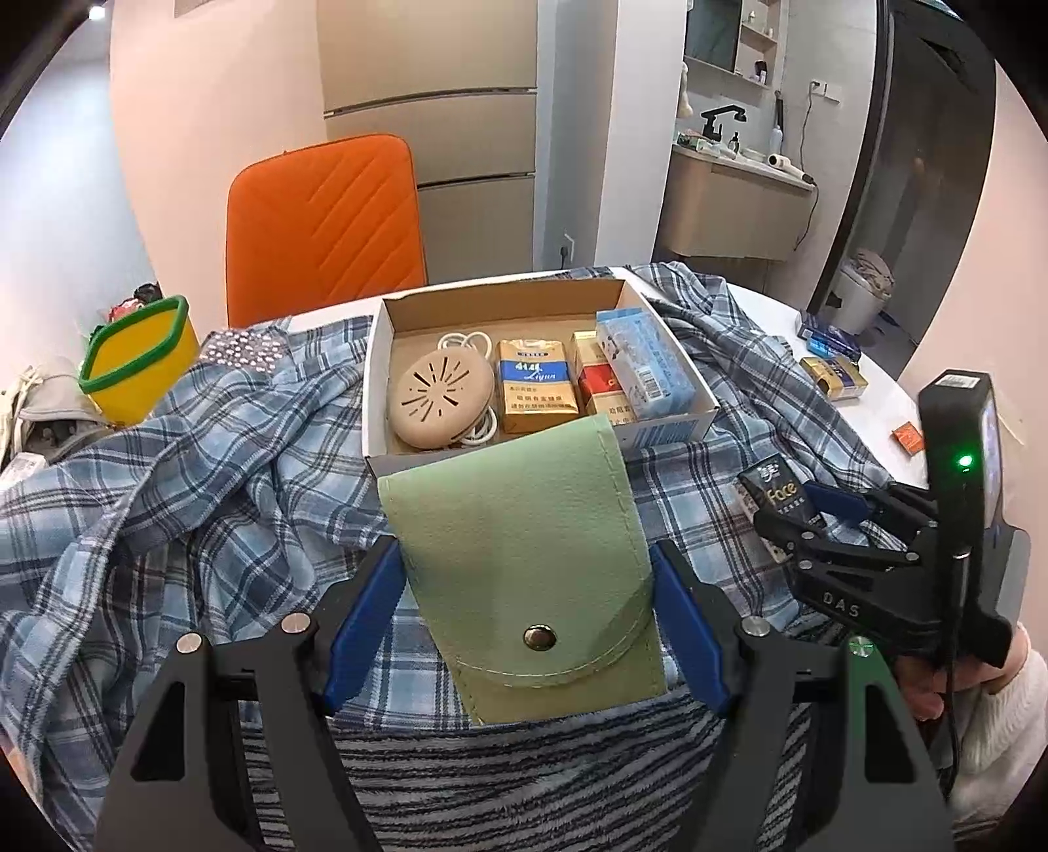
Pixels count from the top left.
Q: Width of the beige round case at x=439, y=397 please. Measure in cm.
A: 8.3 centimeters
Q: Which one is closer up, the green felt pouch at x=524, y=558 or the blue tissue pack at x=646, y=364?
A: the green felt pouch
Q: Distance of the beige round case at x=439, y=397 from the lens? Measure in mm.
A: 273 millimeters
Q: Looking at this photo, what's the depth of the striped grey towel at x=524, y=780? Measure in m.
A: 0.120 meters
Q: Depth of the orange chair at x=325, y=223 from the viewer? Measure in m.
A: 0.507 meters
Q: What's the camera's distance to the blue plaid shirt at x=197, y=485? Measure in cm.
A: 20.1 centimeters
